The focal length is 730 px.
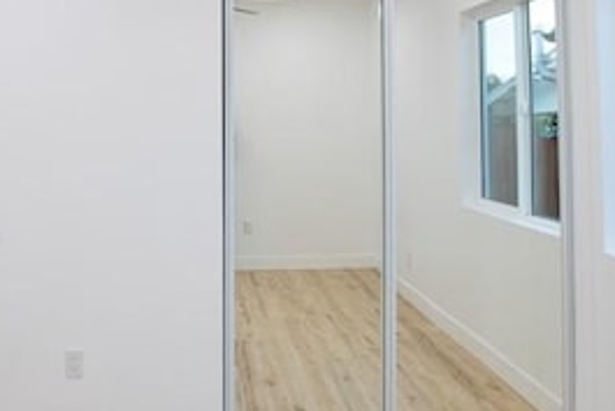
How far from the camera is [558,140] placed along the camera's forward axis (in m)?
3.40

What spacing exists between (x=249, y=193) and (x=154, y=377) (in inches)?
35.6

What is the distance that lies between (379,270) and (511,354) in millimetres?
729

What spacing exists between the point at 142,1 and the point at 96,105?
1.60 feet

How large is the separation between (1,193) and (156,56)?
889 millimetres

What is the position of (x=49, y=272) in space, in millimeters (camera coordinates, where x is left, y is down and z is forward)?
(1114, 291, 3015)

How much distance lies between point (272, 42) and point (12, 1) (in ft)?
3.73

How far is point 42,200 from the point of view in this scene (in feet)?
9.85

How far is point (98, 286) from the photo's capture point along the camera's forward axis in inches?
120

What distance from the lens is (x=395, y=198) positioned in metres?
3.28

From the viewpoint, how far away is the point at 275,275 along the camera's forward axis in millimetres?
3303

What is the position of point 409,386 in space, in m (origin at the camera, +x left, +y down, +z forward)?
(-0.44, 0.81, 3.37)

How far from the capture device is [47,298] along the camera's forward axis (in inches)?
119

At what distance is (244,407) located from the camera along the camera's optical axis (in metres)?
3.28

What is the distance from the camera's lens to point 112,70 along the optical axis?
119 inches

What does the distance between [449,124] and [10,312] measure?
6.92 feet

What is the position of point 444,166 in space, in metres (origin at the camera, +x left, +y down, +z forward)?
(-0.59, -0.18, 3.40)

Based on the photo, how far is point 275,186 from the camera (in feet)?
10.7
